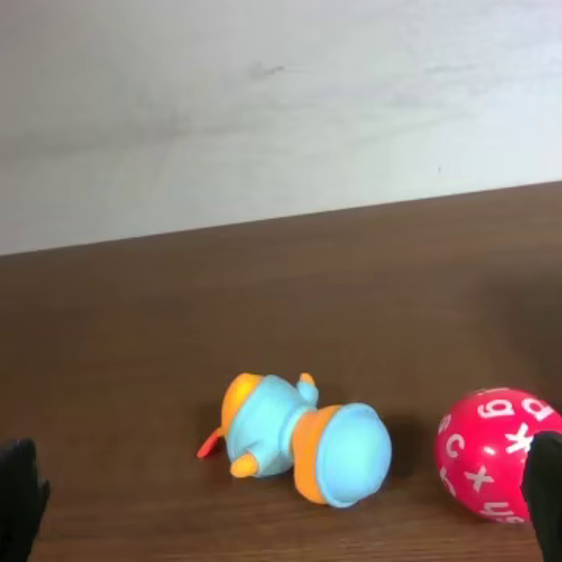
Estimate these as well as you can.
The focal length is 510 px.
Query: If every pixel's x is replaced by the image width minus x, which side of the red ball near 494,422 does the blue-and-orange duck toy near 330,442 land on, right or left?
[1] right [2] left
Result: [1]
Query: To carry the blue-and-orange duck toy near 330,442 over to the red ball near 494,422, should the arm head toward the left side of the frame?
[1] no [2] yes
Result: [1]
